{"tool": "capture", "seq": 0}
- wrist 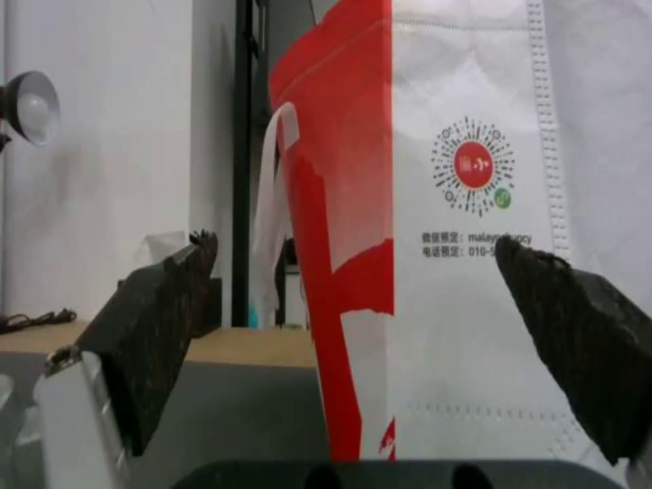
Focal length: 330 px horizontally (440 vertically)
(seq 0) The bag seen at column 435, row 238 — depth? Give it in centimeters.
18
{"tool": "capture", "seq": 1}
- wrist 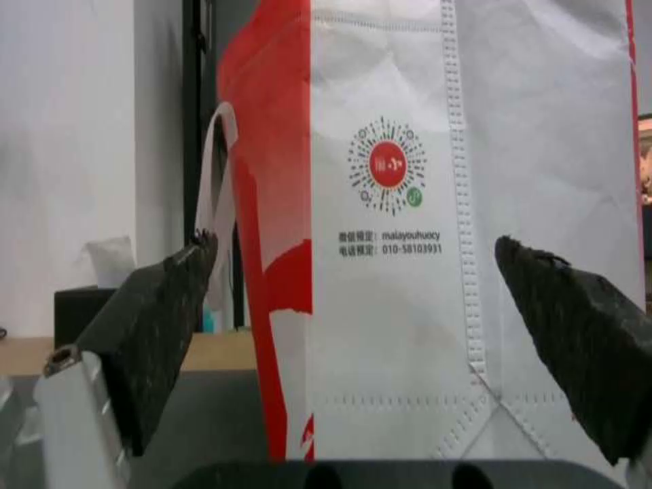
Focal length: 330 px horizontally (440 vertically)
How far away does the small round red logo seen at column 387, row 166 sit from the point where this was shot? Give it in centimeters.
19
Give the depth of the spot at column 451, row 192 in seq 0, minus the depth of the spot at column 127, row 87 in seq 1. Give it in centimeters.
-64
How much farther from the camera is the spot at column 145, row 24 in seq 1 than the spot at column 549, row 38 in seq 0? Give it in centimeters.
68
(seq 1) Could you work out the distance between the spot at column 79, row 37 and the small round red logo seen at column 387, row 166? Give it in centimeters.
98
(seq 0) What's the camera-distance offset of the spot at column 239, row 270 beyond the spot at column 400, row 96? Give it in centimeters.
80
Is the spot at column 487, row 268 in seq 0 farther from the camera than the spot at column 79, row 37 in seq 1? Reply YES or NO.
NO
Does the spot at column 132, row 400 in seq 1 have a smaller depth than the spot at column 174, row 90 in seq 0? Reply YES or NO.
YES
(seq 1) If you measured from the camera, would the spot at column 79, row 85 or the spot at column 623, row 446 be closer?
spot at column 623, row 446
